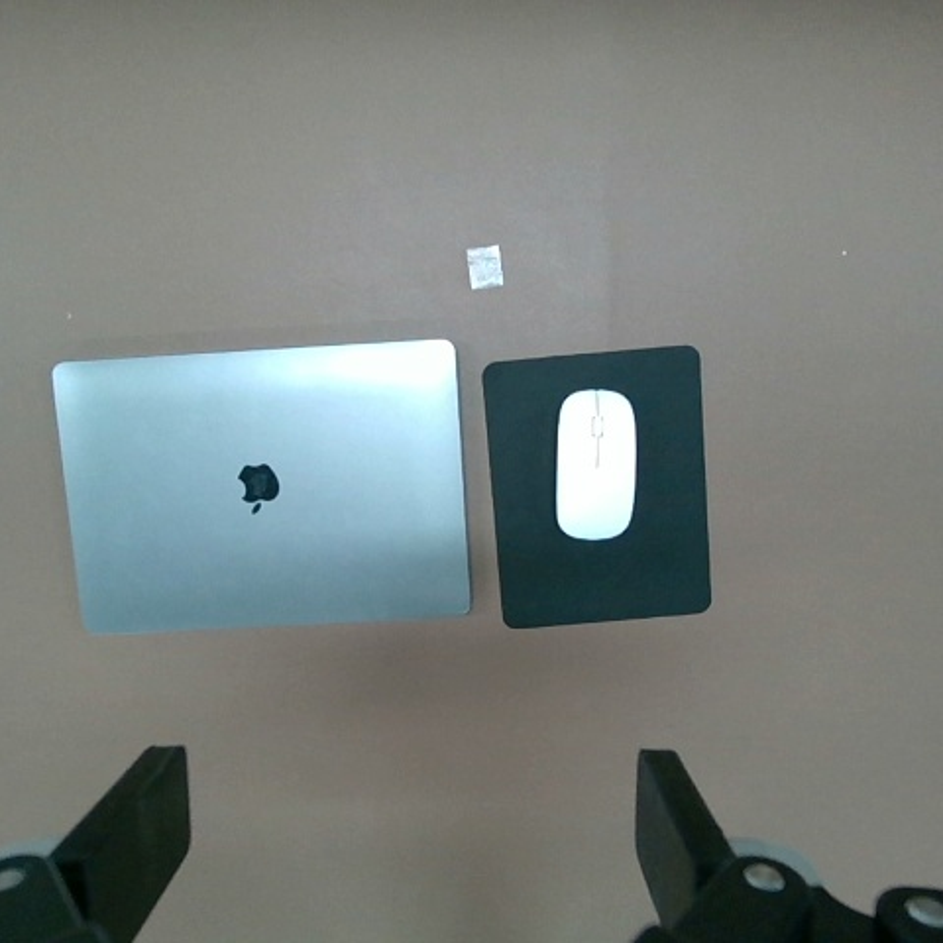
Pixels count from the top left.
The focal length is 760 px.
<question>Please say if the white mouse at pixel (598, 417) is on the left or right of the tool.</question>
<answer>right</answer>
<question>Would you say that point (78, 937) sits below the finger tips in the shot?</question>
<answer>yes</answer>
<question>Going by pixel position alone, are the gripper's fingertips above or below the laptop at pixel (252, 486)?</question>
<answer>below</answer>
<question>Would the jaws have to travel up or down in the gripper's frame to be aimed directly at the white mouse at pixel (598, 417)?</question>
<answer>up</answer>
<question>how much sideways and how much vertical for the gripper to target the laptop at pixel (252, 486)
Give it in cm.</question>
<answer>left by 14.9cm and up by 2.1cm</answer>
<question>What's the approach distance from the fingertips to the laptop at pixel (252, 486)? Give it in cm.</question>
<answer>41.5cm</answer>
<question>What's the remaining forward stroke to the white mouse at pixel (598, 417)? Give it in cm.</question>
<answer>41.7cm</answer>
